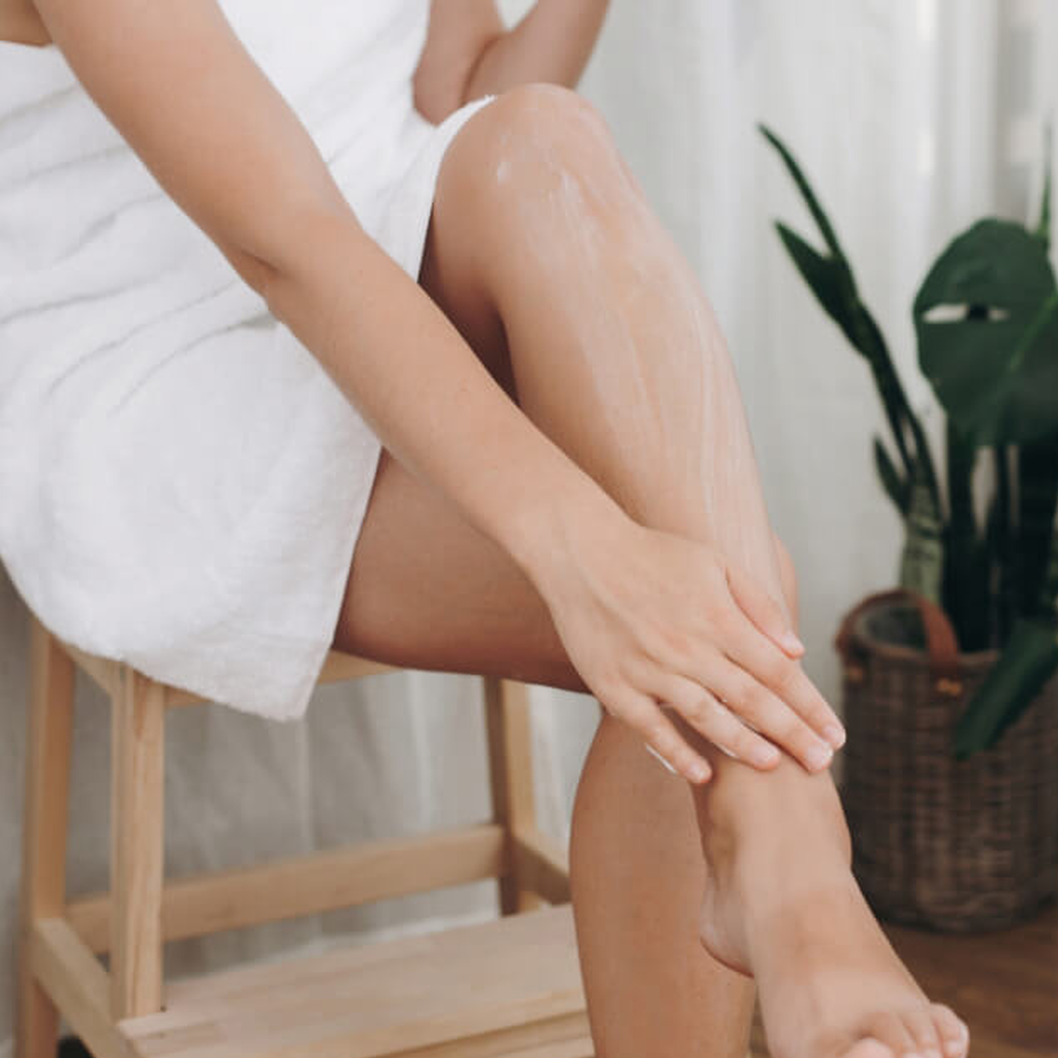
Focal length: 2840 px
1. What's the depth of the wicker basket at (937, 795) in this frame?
Looks like 2.91 m.
